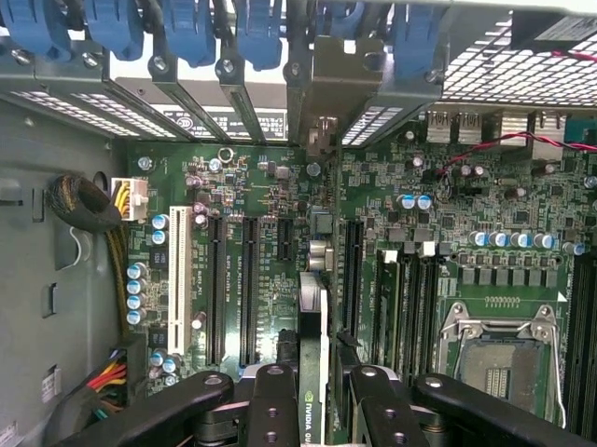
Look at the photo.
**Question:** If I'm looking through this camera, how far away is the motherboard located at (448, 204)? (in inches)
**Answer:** 8.8

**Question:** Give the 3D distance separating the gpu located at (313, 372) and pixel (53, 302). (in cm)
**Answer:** 12.5

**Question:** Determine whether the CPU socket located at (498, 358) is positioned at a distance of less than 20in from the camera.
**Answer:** yes

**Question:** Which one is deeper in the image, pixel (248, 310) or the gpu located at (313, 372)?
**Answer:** pixel (248, 310)

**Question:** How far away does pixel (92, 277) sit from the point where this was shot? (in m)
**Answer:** 0.196

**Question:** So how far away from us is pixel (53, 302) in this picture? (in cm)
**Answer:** 16.6

